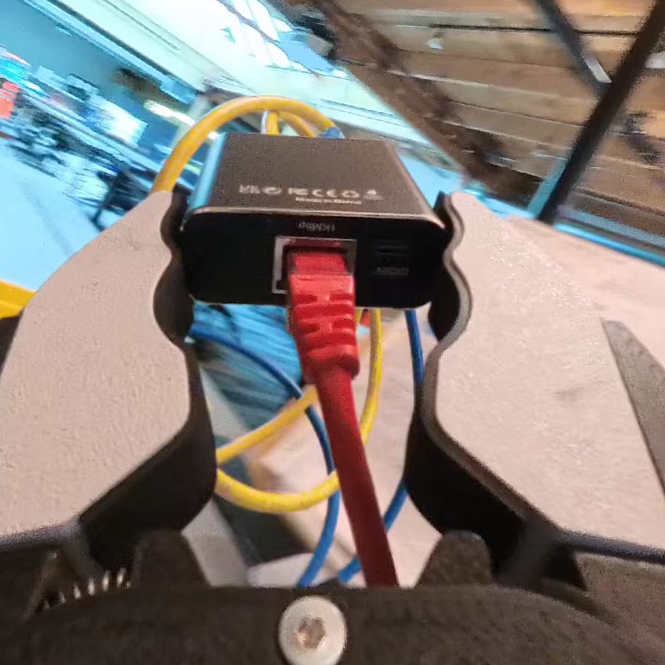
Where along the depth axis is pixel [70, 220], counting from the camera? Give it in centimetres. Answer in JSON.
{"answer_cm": 159}
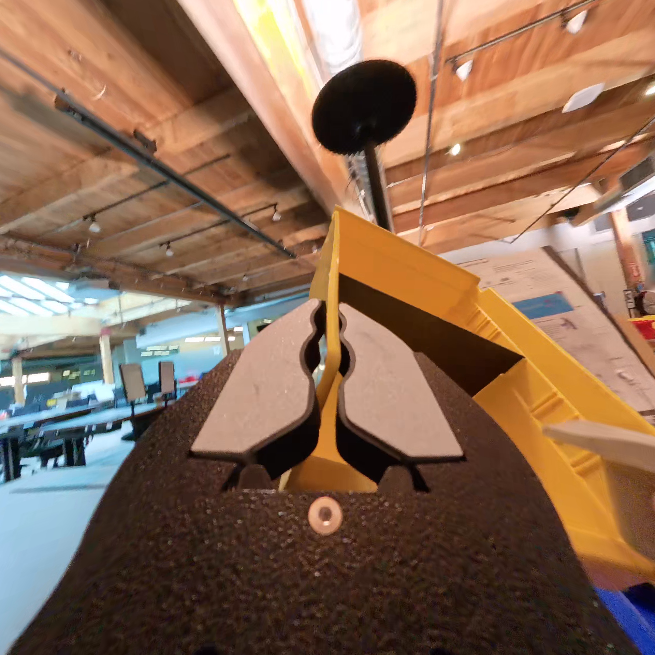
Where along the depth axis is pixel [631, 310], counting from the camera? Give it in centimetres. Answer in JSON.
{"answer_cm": 414}
